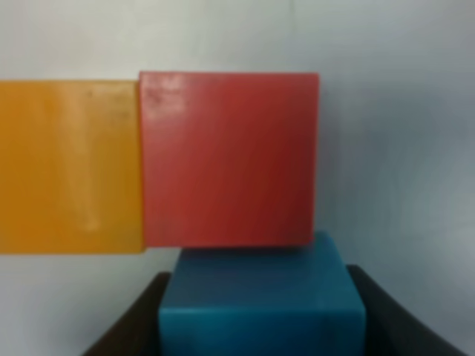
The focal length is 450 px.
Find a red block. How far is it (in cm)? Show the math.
Location: (230, 139)
Edge pixels: (227, 246), (229, 73)
Apparent size = √((229 − 227)² + (246 − 73)²) = 173 px
Physical size ≈ 3.9 cm
Distance = focal length × physical size ÷ apparent size = 450 × 3.9 ÷ 173 = 10.1 cm
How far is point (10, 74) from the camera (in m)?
0.13
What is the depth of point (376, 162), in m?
0.14
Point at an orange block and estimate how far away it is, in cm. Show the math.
Location: (71, 194)
Edge pixels: (71, 81), (71, 253)
Apparent size = 253 − 81 = 172 px
Physical size ≈ 4.0 cm
Distance = focal length × physical size ÷ apparent size = 450 × 4.0 ÷ 172 = 10.5 cm
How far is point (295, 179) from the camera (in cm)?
10.4
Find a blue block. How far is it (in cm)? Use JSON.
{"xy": [243, 319], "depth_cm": 9.9}
